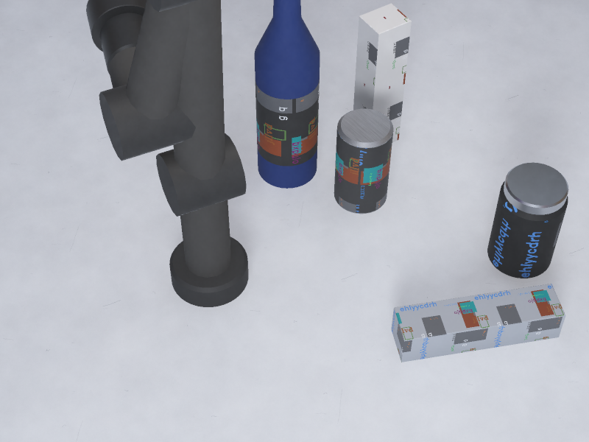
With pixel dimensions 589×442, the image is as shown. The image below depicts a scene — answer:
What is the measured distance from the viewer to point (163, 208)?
131.4 cm

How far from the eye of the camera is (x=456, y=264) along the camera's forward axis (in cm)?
125.7

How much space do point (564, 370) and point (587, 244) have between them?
0.627ft

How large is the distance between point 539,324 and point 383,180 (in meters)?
0.26

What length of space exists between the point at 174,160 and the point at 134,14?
0.15 m

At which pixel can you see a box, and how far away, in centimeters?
[382,62], 127.2 centimeters

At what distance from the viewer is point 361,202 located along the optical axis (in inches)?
50.74

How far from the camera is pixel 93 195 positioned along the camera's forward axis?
132.8cm

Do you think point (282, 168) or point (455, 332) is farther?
point (282, 168)

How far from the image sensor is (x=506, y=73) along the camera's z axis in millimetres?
1487

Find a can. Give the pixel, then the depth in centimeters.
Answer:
(362, 160), 123.5 centimeters

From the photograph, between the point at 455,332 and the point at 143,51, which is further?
the point at 455,332

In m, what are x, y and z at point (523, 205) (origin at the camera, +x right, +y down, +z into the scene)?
(0.250, -0.017, 1.152)

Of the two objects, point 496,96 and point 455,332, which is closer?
point 455,332

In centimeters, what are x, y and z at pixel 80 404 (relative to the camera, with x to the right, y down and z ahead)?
(-22.8, 19.5, 112.7)

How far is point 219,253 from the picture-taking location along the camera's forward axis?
117.3 cm

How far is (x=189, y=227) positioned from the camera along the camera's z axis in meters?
1.14

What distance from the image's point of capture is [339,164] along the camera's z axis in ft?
4.15

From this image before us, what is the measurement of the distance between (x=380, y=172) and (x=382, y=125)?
2.28 inches

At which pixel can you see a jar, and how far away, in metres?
(528,220), 1.162 metres
